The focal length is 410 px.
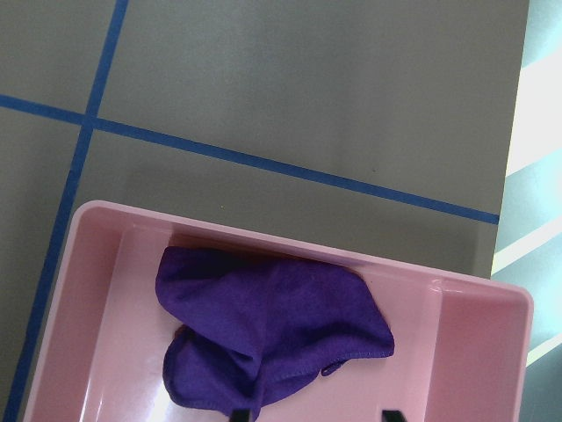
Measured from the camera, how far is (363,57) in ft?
1.322

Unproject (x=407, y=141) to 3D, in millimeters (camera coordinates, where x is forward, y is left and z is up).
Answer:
(405, -124, 67)

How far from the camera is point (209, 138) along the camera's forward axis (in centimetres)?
37.0

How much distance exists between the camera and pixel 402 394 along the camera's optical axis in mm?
381

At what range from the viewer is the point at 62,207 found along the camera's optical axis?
13.54 inches

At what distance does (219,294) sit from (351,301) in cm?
13.4

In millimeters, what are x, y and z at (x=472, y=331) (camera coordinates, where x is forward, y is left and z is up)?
(347, -163, -104)

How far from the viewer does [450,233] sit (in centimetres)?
40.6

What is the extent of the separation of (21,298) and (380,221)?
1.055ft

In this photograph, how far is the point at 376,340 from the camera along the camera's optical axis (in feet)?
1.175

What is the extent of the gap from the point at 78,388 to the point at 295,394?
0.588ft

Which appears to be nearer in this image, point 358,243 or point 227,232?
point 227,232

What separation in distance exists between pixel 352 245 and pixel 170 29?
262mm

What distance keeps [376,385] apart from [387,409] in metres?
0.024

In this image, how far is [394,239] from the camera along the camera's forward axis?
1.296ft

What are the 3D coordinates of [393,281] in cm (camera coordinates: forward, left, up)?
(38.8, -10.7, -6.9)

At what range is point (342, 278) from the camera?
1.202 ft

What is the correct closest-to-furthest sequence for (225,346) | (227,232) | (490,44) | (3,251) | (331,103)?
(227,232)
(225,346)
(3,251)
(331,103)
(490,44)

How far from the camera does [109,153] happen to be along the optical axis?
354 millimetres

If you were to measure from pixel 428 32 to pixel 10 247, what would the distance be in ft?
1.442

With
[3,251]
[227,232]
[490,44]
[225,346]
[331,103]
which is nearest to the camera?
[227,232]

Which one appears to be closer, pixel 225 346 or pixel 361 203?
pixel 225 346

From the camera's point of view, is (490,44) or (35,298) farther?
(490,44)
